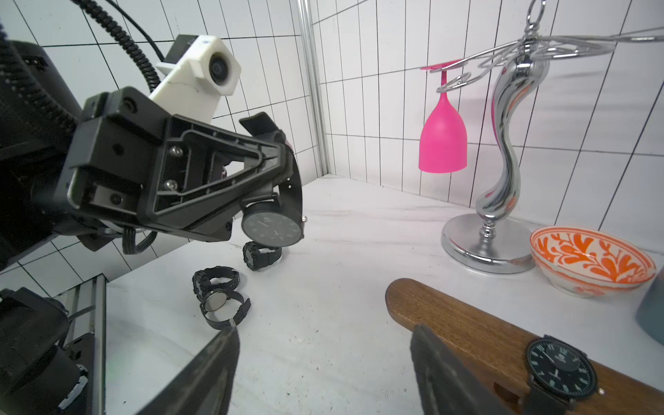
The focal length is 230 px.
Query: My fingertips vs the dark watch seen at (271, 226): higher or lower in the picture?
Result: The fingertips are lower in the picture.
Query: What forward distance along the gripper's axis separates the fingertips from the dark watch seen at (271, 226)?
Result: 7.0 cm or so.
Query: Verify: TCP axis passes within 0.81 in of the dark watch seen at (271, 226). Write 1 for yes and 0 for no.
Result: 0
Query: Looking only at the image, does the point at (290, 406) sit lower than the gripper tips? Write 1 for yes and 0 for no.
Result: 1.
